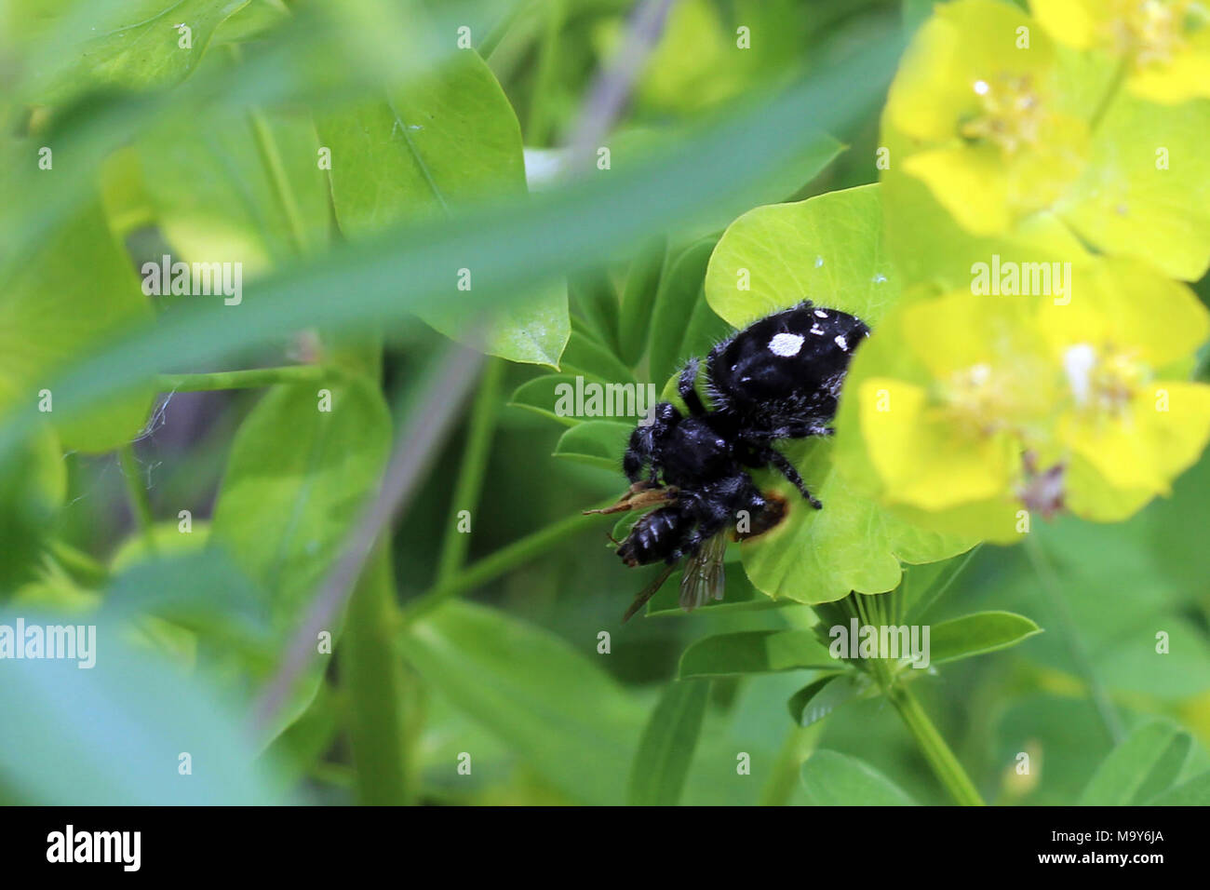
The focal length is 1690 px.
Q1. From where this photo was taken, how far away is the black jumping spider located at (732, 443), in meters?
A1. 0.076 meters.

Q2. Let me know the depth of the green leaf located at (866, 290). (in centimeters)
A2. 7.1 centimeters.

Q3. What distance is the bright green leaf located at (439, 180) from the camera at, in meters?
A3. 0.070 meters.

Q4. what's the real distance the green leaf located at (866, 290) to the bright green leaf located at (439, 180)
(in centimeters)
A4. 1.8 centimeters.

